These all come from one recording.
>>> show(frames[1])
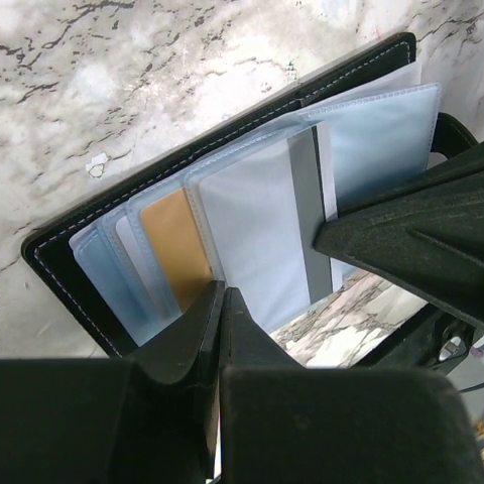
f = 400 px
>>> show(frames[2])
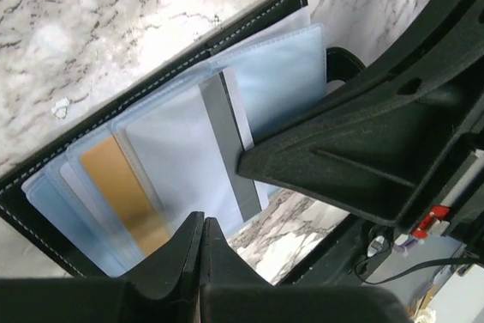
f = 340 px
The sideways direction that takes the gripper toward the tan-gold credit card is left.
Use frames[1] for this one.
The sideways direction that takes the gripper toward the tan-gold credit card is left.
